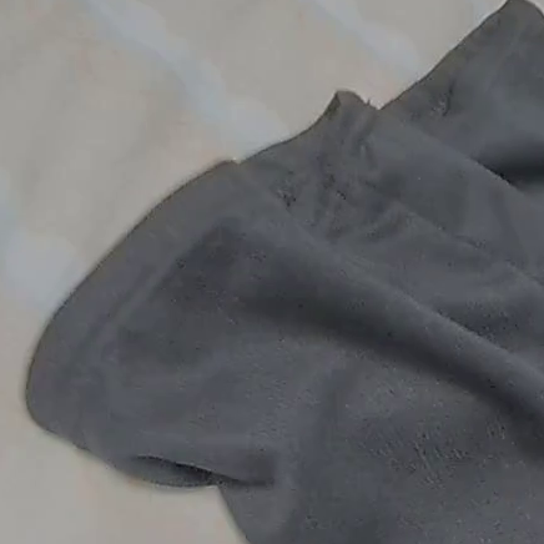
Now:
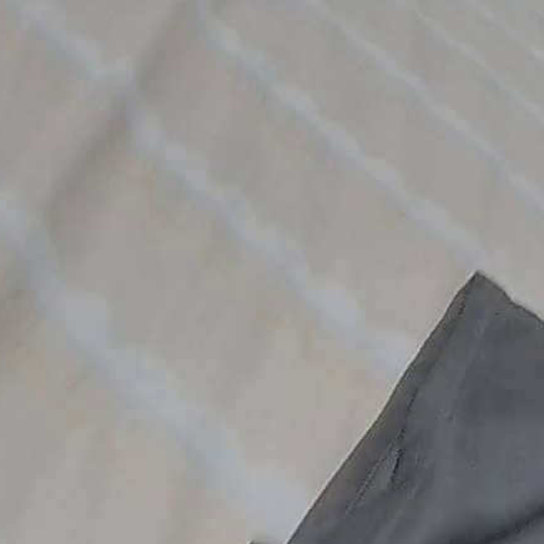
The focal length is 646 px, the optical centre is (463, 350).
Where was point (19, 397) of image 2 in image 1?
[4, 13]
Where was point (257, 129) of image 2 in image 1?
out of view
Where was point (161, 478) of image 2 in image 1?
[138, 93]
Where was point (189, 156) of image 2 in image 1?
out of view
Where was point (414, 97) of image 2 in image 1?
out of view
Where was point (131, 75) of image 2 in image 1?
out of view
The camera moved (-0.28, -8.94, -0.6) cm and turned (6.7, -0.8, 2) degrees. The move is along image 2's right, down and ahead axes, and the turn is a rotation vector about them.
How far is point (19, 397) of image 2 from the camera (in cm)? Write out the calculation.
Match in image 1: (4, 13)
Lens distortion: too large to triangulate
Depth ≈ 16.9 cm
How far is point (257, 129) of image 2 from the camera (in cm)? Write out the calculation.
Match in image 1: out of view, so can't triangulate
Depth ≈ 27.7 cm
